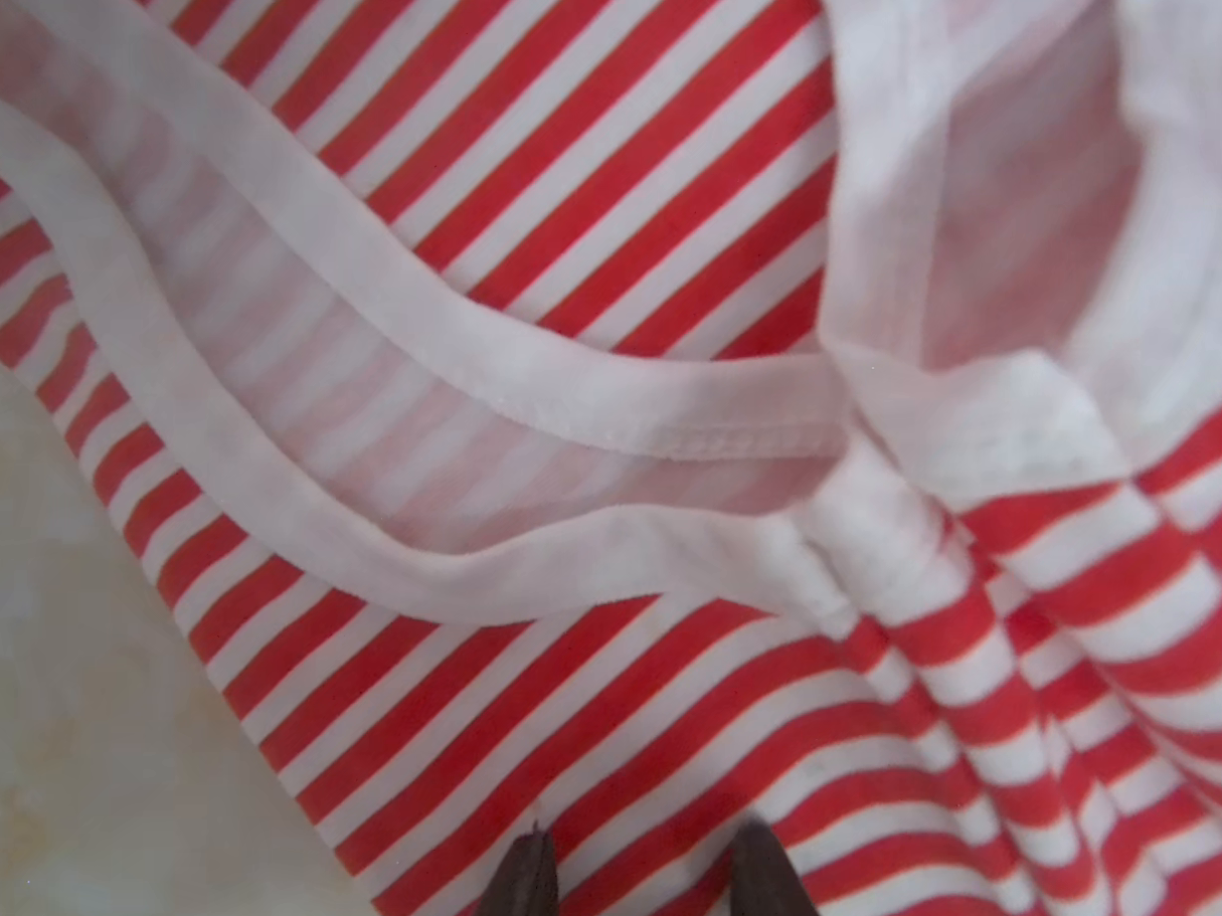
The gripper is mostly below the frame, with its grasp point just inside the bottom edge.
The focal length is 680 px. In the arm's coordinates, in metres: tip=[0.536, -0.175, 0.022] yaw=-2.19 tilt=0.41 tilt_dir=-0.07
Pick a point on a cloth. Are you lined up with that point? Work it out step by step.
Cloth: at (354, 210)
Going straight down, the gripper lands at: (632, 872)
Error right in the image ~ -0.037 m
Error up in the image ~ 0.086 m
Image right, in the arm's axes = (cos(yaw), sin(yaw)) = (cos(-2.19), sin(-2.19)) = (-0.580, -0.814)
Image up, in the arm's axes = (-sin(yaw), cos(yaw)) = (0.814, -0.580)
Move = error right * image right + error up * image up = -0.037 * (-0.580, -0.814) + 0.086 * (0.814, -0.580) = (0.091, -0.020) m
New position = tip + move = (0.536, -0.175) + (0.091, -0.020) = (0.627, -0.195) m
Length of the move = sqrt(0.091**2 + (-0.020)**2) = 0.093 m
Lined up (within 0.02 m)? 0.093 >= 0.02, so no
